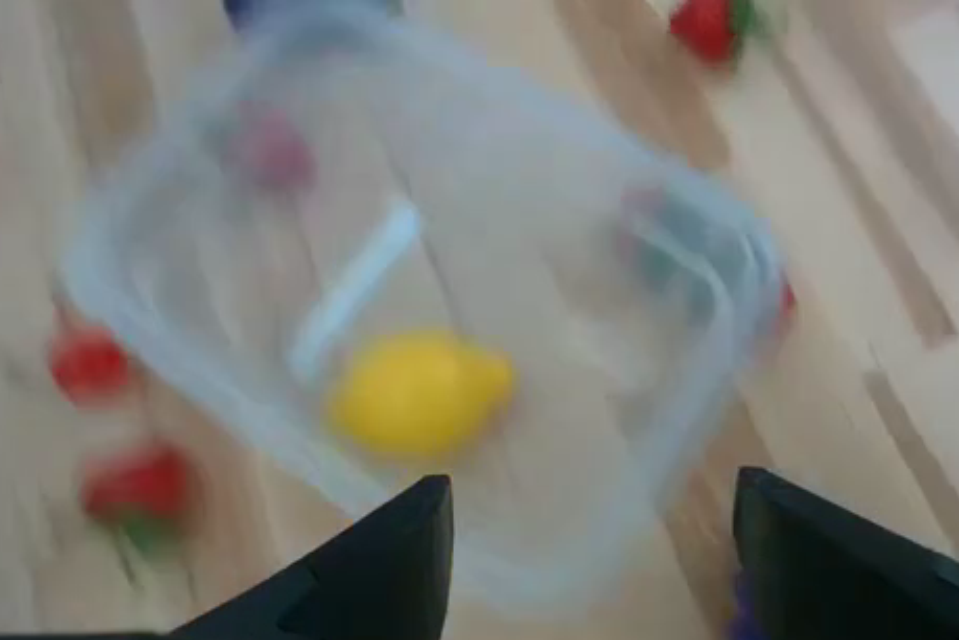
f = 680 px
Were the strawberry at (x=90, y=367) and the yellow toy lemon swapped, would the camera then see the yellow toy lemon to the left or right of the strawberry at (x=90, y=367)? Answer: left
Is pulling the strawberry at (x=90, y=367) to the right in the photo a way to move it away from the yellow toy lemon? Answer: no
